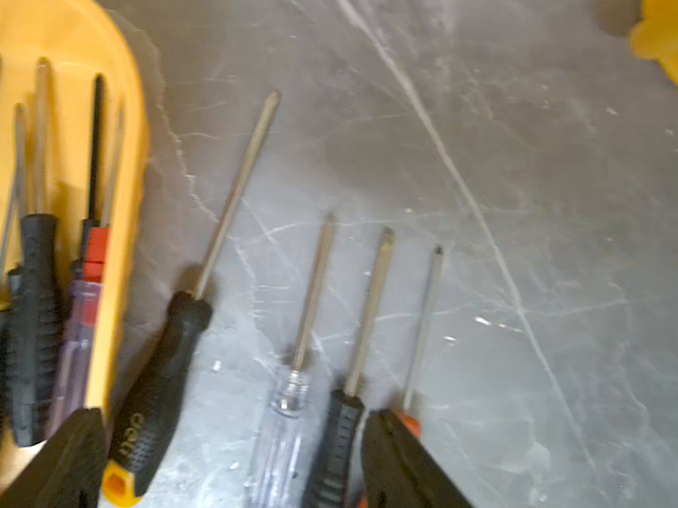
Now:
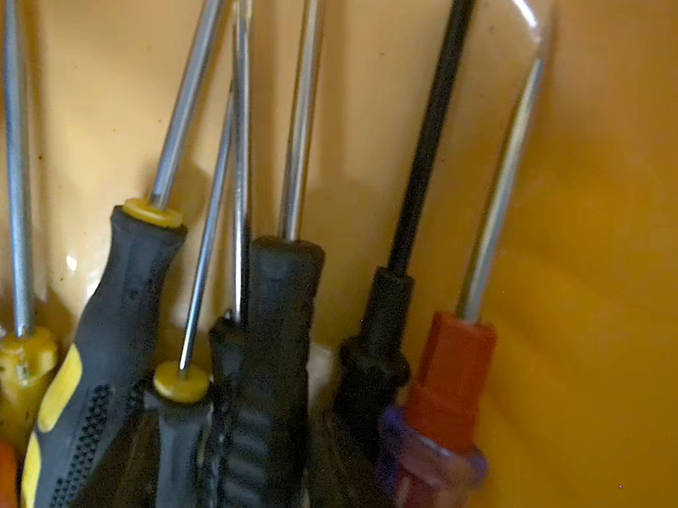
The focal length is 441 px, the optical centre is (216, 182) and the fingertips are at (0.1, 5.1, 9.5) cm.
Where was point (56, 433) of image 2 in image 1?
out of view
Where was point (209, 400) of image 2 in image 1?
[2, 308]
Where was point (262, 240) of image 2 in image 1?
[27, 216]
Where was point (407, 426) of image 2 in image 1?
[80, 280]
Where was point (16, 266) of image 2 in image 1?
out of view
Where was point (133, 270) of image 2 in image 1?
out of view
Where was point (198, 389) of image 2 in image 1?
[2, 306]
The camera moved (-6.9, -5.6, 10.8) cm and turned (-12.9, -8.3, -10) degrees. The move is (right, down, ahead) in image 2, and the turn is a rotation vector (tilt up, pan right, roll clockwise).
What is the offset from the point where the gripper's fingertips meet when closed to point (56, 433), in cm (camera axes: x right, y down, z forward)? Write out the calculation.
Match in image 1: out of view, so can't triangulate
Estimated depth ≈ 10.2 cm
Right of the camera ≈ -3.7 cm
Down from the camera ≈ 5.4 cm
From the fingertips = (right, down, depth) - fingertips = (-3.7, 5.4, 10.2) - (0.1, 5.1, 9.5) = (-3.8, 0.3, 0.7) cm
Would the fingertips close on that exact spot? maybe
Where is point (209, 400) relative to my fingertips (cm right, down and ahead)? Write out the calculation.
Match in image 1: (2, 308)
Lens distortion: small
Without the rotation = (2, 308) rotated by (12.9, 8.3, 10) degrees = (72, 172)
Parallax in y = 172 - 400 = -228 px
Pixels from centre = 172 - 182 = -10 px
Depth = (focal length * move down - pixels from centre * move ahead) / parallax = (441 * (-5.6) - (-10) * 10.8) / (-228) = (-2469.6 - (-108)) / (-228) = -2361.6 / (-228) = 10.4 cm
Right of the camera ≈ -0.2 cm
Down from the camera ≈ 4.8 cm
From the fingertips = (right, down, depth) - fingertips = (-0.2, 4.8, 10.4) - (0.1, 5.1, 9.5) = (-0.3, -0.3, 0.9) cm
Would the fingertips close on that exact spot? maybe
